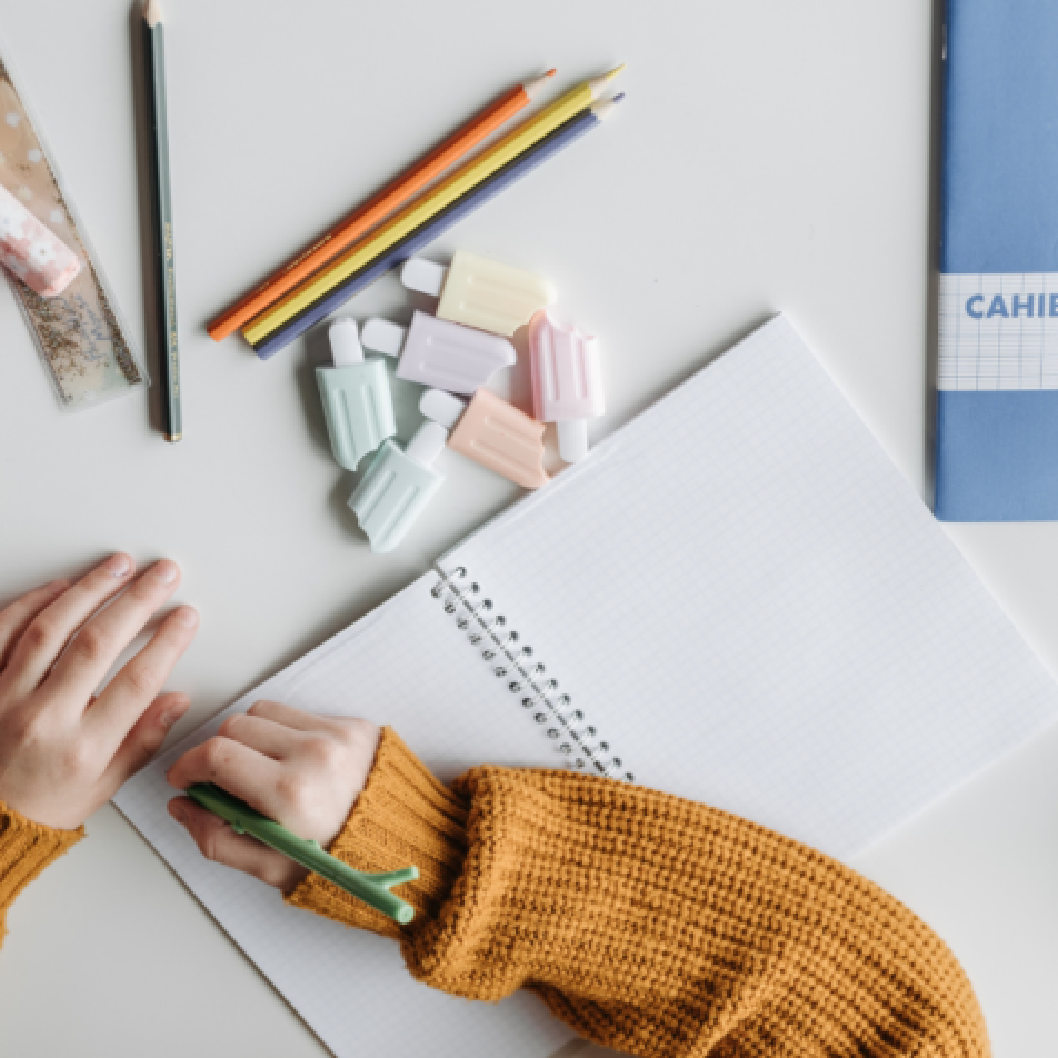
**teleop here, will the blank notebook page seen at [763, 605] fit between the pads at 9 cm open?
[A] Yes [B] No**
B

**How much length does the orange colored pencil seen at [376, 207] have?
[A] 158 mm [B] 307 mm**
A

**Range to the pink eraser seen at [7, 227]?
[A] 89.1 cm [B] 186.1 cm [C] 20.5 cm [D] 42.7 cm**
D

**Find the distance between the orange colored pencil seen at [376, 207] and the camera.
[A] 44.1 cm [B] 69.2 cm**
A

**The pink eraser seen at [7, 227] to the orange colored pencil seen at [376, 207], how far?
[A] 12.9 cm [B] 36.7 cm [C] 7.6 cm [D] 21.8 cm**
A

